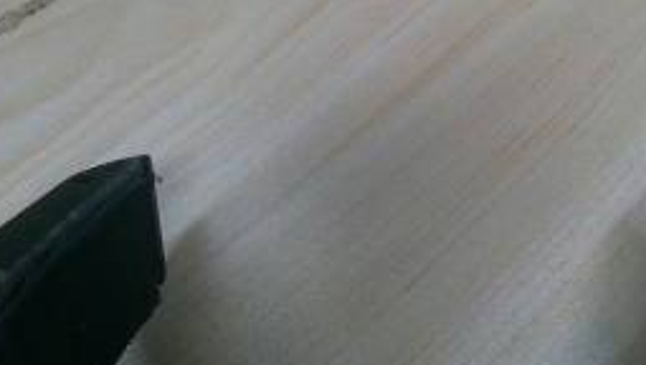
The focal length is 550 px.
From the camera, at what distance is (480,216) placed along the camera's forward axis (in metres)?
0.106

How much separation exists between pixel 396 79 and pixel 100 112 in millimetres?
65

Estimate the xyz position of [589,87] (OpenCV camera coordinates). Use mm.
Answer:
(58, -21, 114)

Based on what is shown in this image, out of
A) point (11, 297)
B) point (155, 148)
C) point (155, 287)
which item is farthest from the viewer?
point (155, 148)

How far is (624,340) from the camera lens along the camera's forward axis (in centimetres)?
9.5

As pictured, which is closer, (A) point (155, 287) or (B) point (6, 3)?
(A) point (155, 287)

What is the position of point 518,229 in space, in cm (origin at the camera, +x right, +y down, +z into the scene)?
(3.8, 0.9, 10.4)

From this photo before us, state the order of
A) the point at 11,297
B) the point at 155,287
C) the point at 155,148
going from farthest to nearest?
the point at 155,148 → the point at 155,287 → the point at 11,297

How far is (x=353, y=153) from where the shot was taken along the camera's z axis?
0.374ft

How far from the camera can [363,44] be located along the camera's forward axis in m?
0.123

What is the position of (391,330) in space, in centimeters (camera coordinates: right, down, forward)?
(1.3, 2.7, 10.0)

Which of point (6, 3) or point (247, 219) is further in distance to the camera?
point (6, 3)

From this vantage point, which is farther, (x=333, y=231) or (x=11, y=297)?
(x=333, y=231)

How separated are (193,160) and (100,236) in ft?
0.143

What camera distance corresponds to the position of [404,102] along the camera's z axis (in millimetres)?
117

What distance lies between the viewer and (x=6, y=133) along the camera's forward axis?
124 mm

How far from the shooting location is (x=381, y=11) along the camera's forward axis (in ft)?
0.414

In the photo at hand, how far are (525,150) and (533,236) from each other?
0.060 ft

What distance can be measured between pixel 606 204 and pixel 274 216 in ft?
0.215

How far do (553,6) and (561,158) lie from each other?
0.039 metres

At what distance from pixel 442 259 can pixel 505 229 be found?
14mm

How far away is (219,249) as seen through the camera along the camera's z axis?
0.110 meters

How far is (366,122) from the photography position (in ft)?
0.380
